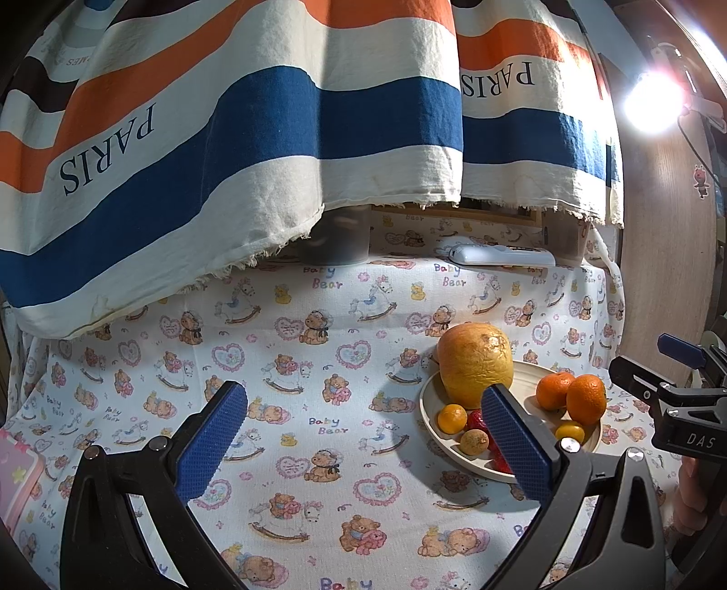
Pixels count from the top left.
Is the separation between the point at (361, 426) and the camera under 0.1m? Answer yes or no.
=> no
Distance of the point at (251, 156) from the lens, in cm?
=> ~13cm
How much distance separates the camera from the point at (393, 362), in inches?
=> ~12in
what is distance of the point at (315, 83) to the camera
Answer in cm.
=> ~16cm
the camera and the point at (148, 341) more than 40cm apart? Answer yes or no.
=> no
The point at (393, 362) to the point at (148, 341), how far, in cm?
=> ~27cm
